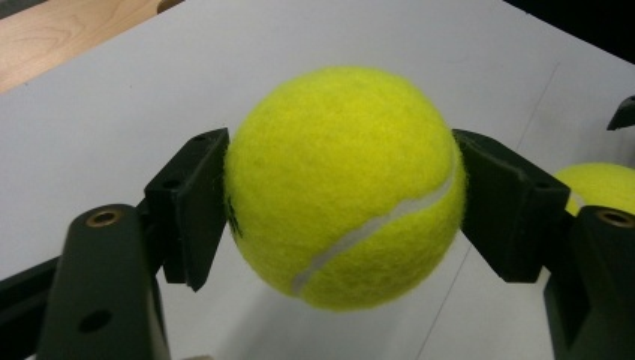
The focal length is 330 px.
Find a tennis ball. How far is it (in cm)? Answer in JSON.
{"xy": [345, 173], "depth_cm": 5.7}
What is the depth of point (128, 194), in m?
0.19
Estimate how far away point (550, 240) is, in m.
0.08
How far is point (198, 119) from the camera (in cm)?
22.2
